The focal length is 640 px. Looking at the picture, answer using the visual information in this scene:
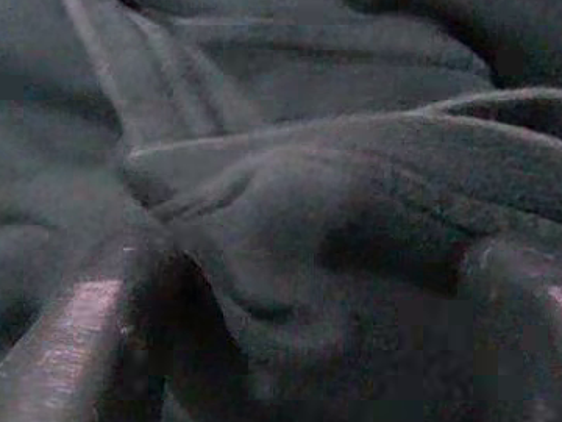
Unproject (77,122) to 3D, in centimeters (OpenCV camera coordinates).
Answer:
(-4.4, -1.9, 13.8)

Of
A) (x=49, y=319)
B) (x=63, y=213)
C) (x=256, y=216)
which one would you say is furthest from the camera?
(x=63, y=213)

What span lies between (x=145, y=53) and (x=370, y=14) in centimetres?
4.7

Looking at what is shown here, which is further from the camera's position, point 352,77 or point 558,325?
point 352,77

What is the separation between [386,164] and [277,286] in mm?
25

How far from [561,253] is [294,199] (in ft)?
0.138

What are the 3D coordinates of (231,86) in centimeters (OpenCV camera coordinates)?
(-1.0, -2.5, 13.1)

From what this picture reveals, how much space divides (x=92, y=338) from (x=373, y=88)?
80 mm

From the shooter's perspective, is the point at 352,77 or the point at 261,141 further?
the point at 352,77

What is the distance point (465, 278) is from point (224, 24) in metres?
0.074

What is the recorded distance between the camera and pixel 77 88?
5.49 inches

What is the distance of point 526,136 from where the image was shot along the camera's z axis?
0.326 feet

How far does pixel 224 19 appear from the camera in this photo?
0.443 ft

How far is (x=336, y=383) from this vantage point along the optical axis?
102mm

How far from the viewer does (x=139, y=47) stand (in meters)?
0.132

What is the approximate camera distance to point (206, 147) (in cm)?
10.3

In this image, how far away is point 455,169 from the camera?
97mm

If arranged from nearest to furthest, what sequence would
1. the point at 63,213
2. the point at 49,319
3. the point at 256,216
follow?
1. the point at 49,319
2. the point at 256,216
3. the point at 63,213

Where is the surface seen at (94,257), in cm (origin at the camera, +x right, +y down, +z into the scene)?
(-2.6, 0.6, 8.7)

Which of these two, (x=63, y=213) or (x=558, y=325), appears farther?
(x=63, y=213)

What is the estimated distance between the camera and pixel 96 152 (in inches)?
5.34

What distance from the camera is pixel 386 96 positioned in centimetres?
12.5

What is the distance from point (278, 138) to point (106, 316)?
41mm
